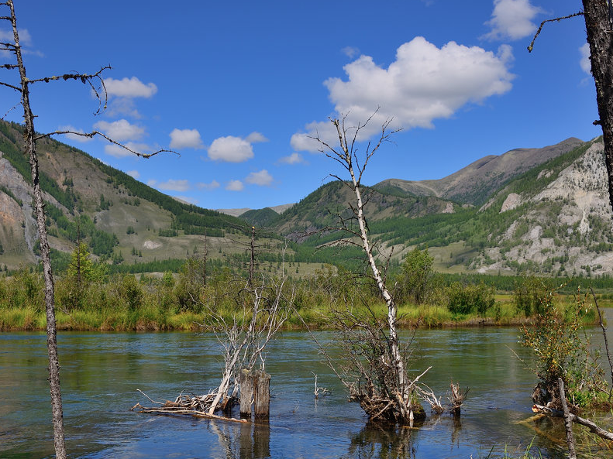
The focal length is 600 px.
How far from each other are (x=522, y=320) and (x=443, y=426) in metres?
35.6

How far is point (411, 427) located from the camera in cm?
1420

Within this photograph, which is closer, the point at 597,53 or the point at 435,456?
the point at 597,53

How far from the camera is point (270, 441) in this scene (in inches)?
517

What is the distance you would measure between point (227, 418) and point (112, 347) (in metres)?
19.0

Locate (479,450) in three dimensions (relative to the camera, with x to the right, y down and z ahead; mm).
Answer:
(3500, 4486, 12189)

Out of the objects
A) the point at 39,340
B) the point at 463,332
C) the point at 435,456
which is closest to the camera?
the point at 435,456

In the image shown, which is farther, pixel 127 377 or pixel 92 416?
pixel 127 377

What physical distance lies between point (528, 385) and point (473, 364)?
16.3ft

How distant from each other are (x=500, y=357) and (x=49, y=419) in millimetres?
20475

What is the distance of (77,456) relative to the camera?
1198 cm

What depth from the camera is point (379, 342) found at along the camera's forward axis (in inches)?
538

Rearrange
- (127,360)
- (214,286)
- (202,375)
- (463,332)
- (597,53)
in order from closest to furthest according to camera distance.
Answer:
(597,53) < (202,375) < (127,360) < (463,332) < (214,286)

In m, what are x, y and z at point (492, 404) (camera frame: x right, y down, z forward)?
(5.32, 5.03, 17.27)

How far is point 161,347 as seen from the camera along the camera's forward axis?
32466 millimetres

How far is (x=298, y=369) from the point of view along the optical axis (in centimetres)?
2489

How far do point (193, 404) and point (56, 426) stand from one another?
9.02m

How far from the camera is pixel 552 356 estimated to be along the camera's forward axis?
14578mm

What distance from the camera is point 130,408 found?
1682 cm

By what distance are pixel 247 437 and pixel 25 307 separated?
35.1 meters

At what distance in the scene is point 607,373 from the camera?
19.9 metres

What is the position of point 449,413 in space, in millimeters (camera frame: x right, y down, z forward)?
(3769, 4866, 15842)

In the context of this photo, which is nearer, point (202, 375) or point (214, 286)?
point (202, 375)
